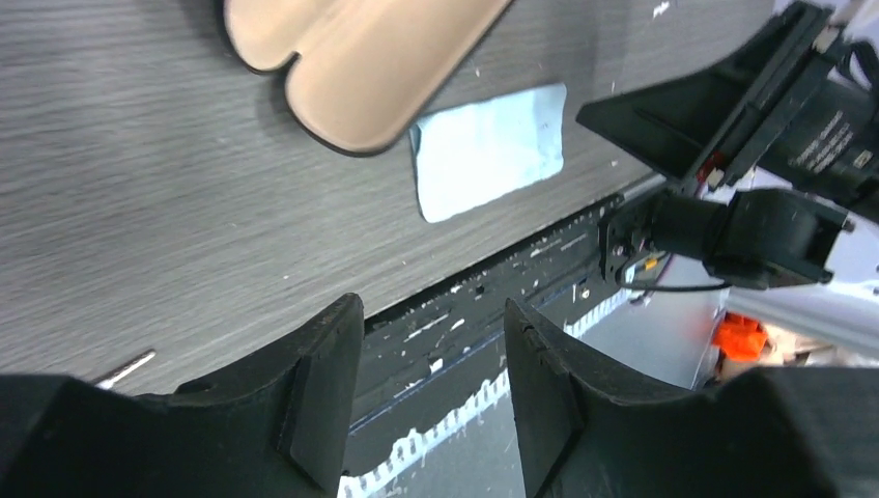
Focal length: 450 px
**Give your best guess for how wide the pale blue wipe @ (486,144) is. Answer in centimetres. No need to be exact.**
7 centimetres

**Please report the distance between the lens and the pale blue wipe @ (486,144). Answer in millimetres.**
300 millimetres

